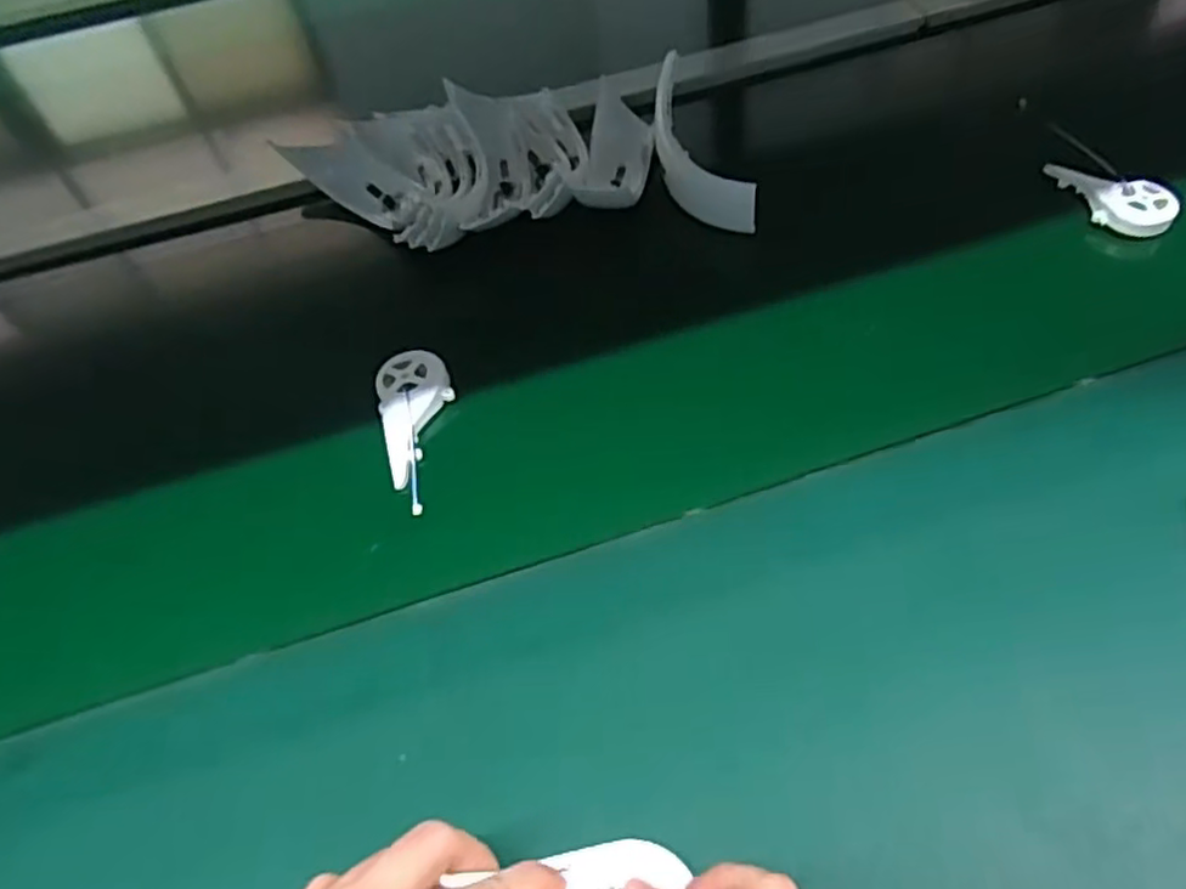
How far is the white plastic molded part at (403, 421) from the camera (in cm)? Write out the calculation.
Opposite edges: (391, 356), (421, 515)
True span: about 9.9 cm
Span in pixels = sqrt((421 - 391)^2 + (515 - 356)^2) = 162 px
Focal length: about 800 px
Distance = focal length * true span / span in pixels = 800 * 9.9 / 162 = 48.9 cm
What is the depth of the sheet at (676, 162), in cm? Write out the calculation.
Opposite edges: (659, 72), (754, 231)
True span: about 13.8 cm
Span in pixels = sqrt((754 - 659)^2 + (231 - 72)^2) = 185 px
Distance = focal length * true span / span in pixels = 800 * 13.8 / 185 = 59.7 cm
